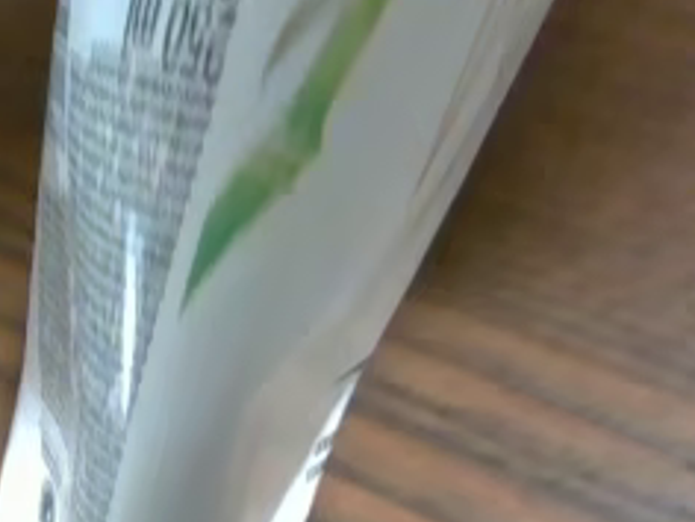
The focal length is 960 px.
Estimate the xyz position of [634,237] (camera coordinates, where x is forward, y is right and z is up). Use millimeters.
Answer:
(124, 32, 2)

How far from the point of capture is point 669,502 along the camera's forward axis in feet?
0.418

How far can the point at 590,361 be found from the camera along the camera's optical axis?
12.7 cm

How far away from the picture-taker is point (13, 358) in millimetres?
145

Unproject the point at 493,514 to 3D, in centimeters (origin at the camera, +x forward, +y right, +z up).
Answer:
(13.2, 1.9, -3.4)

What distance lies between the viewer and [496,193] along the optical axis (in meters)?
0.126

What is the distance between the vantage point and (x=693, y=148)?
0.122 metres

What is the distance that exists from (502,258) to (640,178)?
0.018 m

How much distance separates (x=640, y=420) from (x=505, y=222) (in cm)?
2.9

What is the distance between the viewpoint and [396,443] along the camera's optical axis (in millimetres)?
133

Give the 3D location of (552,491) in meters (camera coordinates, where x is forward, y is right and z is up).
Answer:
(0.130, 0.025, -0.030)

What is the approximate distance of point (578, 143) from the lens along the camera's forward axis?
12.4 centimetres

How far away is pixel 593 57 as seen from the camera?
12.2 cm

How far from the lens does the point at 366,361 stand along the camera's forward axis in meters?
0.132
